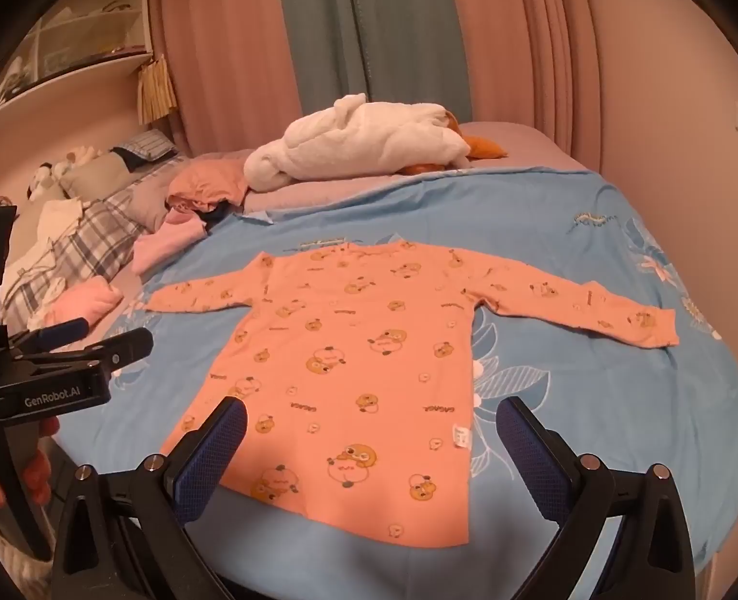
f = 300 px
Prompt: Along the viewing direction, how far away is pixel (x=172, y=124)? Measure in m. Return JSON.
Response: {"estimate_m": 1.314}

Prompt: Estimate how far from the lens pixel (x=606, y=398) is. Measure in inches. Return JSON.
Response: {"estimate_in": 9.7}

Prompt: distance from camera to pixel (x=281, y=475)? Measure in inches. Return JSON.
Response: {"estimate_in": 9.9}

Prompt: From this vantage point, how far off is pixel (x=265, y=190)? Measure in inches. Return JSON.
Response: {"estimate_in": 31.7}

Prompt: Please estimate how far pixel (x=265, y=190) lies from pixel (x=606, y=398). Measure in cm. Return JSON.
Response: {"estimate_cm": 91.5}

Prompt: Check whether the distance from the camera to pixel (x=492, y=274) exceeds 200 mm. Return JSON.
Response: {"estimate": true}

